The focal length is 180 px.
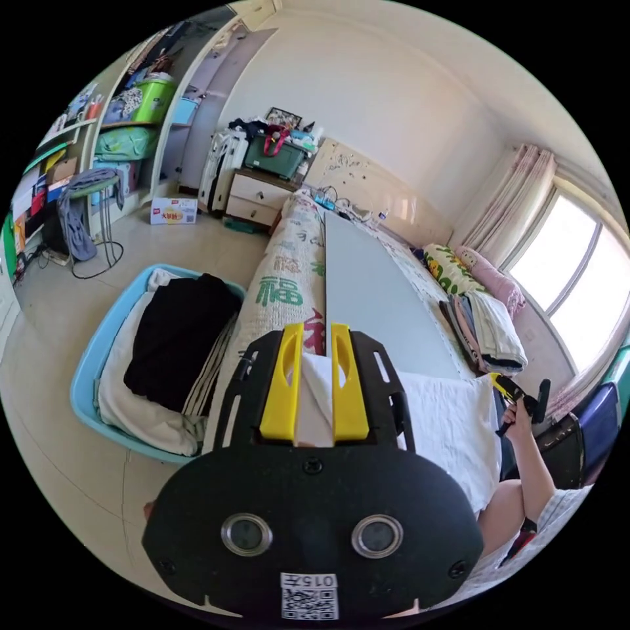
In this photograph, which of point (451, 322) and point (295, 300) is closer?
point (295, 300)

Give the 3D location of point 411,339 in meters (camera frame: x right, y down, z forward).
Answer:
(0.237, 0.047, 0.428)

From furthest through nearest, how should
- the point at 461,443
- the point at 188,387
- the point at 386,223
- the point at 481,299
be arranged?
1. the point at 386,223
2. the point at 481,299
3. the point at 188,387
4. the point at 461,443

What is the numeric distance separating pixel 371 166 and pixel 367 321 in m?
1.974

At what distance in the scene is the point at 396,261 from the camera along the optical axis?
1.054 metres

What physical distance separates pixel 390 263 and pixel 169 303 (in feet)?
3.107

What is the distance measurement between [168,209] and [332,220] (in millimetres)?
1256

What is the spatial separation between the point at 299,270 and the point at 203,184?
153.1cm

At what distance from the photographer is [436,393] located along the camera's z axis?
1.044 ft

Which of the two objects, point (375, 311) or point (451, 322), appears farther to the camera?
point (451, 322)

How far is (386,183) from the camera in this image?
158.7 cm

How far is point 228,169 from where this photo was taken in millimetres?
1068

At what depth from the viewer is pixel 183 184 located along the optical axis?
137.3cm

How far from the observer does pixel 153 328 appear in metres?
0.338

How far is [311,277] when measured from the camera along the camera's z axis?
1.465 feet

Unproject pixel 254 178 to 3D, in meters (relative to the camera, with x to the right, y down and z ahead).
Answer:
(-0.490, -1.095, 1.110)

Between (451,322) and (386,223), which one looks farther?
(386,223)

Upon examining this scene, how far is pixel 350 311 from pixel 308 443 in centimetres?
27.6

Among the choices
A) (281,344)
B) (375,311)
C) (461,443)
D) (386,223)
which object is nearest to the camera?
(281,344)

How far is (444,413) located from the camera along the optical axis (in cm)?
28.6

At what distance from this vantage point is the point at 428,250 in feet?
5.207

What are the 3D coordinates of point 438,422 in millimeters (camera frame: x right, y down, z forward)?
(220, 187, 263)

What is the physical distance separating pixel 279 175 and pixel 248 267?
0.965m
